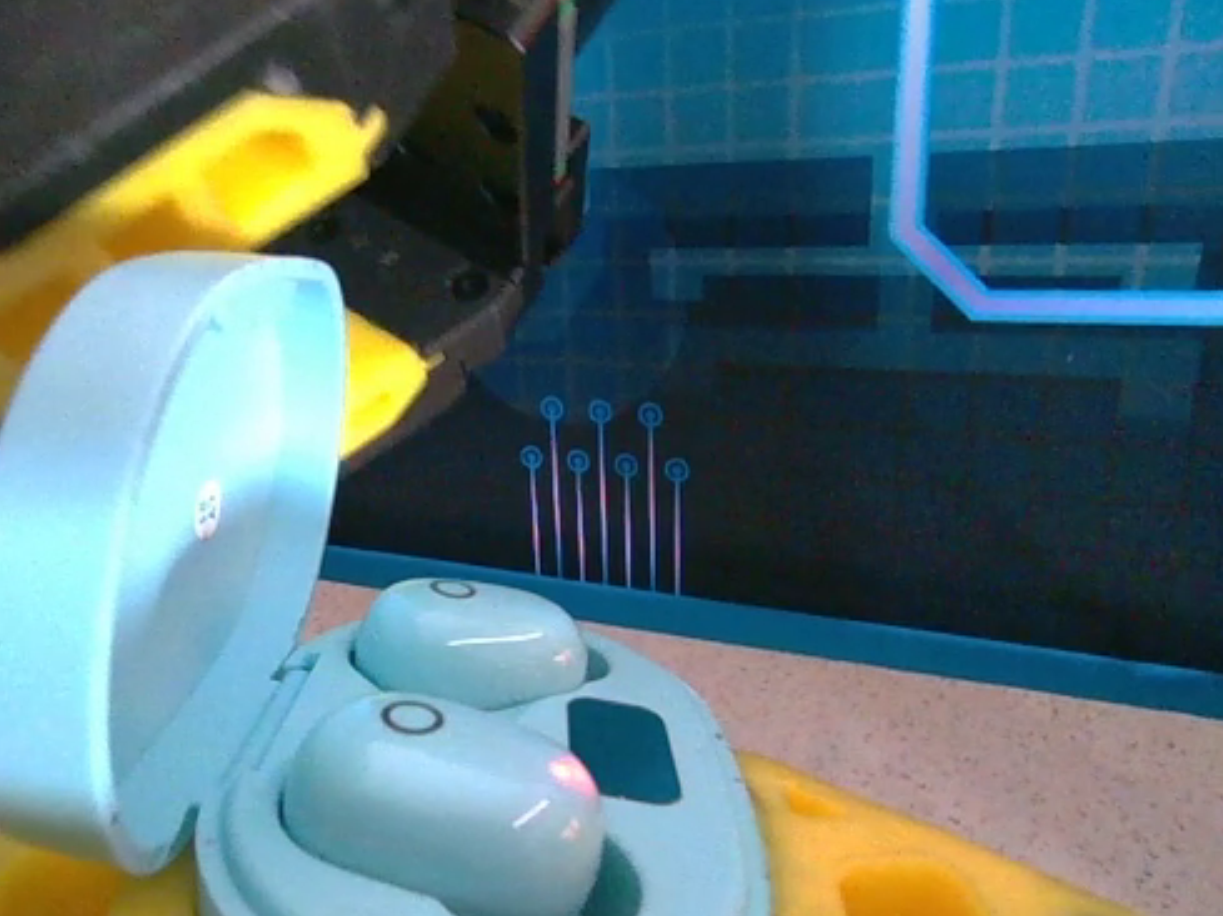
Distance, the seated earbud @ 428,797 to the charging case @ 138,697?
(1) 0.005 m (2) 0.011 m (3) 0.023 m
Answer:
3
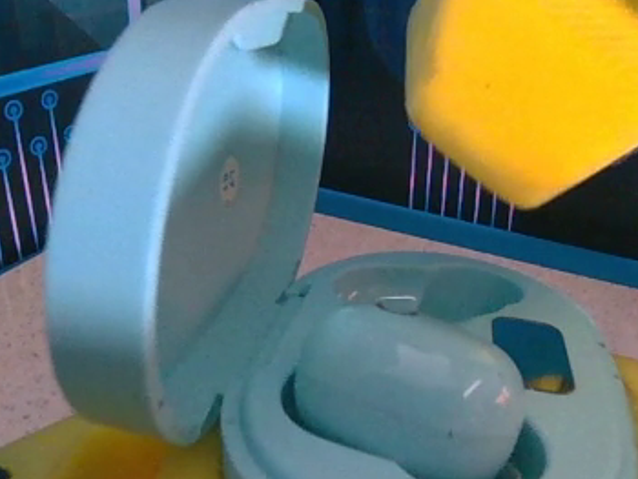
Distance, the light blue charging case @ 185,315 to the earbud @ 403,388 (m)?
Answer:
0.023 m
